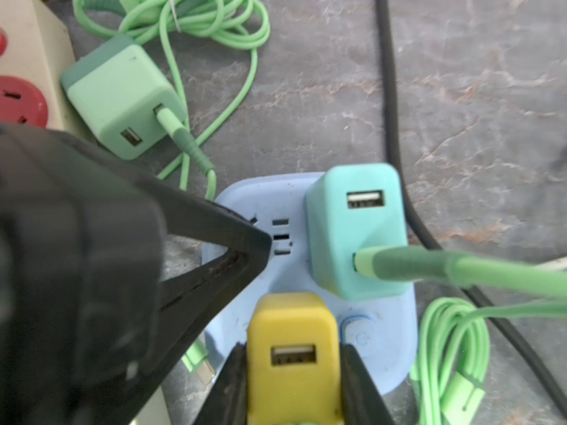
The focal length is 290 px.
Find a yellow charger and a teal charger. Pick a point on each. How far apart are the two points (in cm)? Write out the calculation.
Yellow charger: at (292, 347), depth ≈ 7.6 cm
Teal charger: at (354, 206), depth ≈ 9.1 cm
Difference in the image plane ≈ 3.9 cm
Depth difference = 9.1 - 7.6 = 1.5 cm
Total distance = sqrt(difference in the image plane^2 + depth difference^2) = sqrt(3.9^2 + 1.5^2) = 4.2 cm
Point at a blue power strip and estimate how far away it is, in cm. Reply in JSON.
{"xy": [377, 324], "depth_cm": 12.5}
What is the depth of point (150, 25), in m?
0.156
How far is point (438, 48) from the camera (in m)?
0.191
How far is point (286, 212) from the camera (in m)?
0.134
